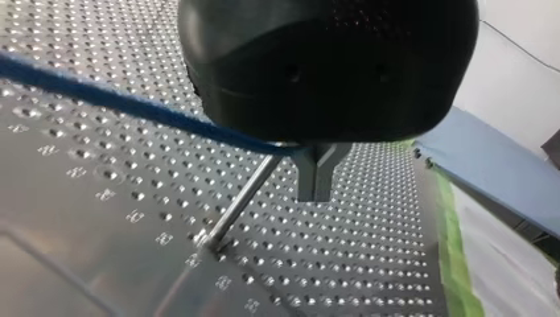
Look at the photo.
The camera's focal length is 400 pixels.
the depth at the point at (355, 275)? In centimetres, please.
About 30.6 cm

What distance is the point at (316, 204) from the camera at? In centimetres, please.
About 36.3 cm

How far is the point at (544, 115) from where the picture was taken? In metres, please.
About 1.321 m

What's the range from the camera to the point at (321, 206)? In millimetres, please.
About 362 mm

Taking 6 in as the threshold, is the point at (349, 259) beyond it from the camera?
Yes

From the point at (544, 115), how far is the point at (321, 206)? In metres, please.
About 1.280 m

